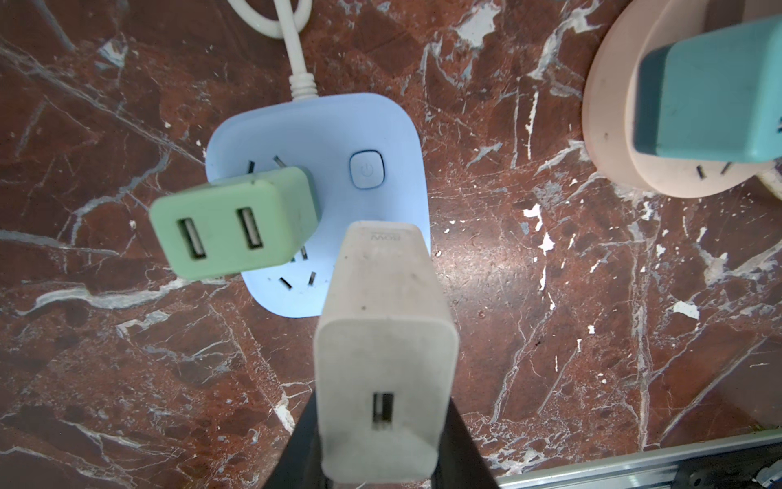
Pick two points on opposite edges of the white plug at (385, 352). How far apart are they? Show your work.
True size ≈ 3.1 cm
Edge pixels: (313, 352), (458, 352)
Size in the image = 458 - 313 = 145 px
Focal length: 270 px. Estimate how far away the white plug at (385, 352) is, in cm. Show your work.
Depth = focal length × true size / size in the image = 270 × 3.1 / 145 = 5.8 cm
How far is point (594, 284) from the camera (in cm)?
19.2
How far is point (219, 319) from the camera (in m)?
0.180
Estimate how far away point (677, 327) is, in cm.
21.2
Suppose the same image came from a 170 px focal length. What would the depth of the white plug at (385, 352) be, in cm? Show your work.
Depth = focal length × true size / size in the image = 170 × 3.1 / 145 = 3.6 cm
